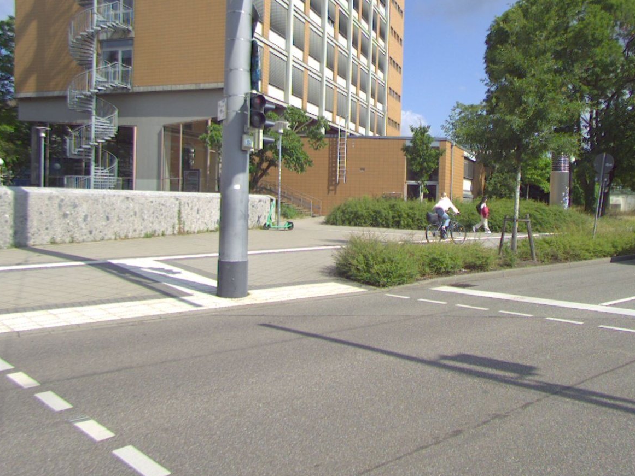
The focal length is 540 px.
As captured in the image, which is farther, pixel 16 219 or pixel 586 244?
pixel 586 244

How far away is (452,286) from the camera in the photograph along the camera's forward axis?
10165 millimetres

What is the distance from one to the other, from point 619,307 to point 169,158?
31380 mm

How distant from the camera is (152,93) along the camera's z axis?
34627mm

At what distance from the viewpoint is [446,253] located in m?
11.3

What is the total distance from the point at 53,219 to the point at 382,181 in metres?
22.8

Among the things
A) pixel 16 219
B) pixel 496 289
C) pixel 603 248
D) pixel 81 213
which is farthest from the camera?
pixel 603 248

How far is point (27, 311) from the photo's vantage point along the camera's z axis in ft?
24.2

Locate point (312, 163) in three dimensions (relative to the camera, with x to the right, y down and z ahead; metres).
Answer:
(-0.30, -4.18, 31.35)

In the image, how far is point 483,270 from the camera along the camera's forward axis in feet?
38.3

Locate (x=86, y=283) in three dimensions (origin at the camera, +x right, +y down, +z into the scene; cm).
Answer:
(-383, 72, 925)

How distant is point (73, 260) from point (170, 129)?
32.8 meters

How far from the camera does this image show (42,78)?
3751 centimetres

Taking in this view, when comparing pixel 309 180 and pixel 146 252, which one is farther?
pixel 309 180

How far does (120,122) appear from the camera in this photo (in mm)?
35693

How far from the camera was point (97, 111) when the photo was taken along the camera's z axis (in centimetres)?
3636

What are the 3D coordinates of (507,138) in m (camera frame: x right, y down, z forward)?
(4.80, -2.41, 13.43)

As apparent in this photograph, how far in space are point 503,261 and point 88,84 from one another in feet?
105

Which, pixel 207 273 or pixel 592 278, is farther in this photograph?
pixel 592 278

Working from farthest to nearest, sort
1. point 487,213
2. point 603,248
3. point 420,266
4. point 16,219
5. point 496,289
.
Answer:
1. point 487,213
2. point 603,248
3. point 16,219
4. point 420,266
5. point 496,289

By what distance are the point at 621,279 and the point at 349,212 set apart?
1698 centimetres

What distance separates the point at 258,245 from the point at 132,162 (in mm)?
22991

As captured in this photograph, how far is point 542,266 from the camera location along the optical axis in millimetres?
12831
